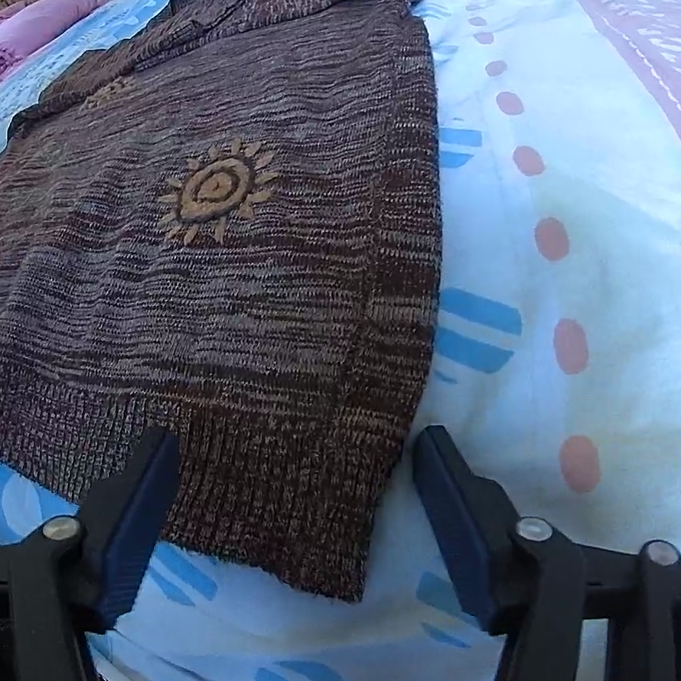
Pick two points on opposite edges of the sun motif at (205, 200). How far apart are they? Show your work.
Real span ≈ 5.2 cm
Opposite edges: (167, 231), (267, 151)
Span in the image = √((267 - 167)² + (231 - 151)²) = 128 px
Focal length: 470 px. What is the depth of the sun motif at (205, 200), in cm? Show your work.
Depth = focal length · real span / span in the image = 470 · 5.2 / 128 = 19.1 cm
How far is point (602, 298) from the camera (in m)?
0.11
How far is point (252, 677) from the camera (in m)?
0.10
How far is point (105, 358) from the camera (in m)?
0.16
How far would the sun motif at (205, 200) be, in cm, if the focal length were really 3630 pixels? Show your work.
Depth = focal length · real span / span in the image = 3630 · 5.2 / 128 = 147.5 cm
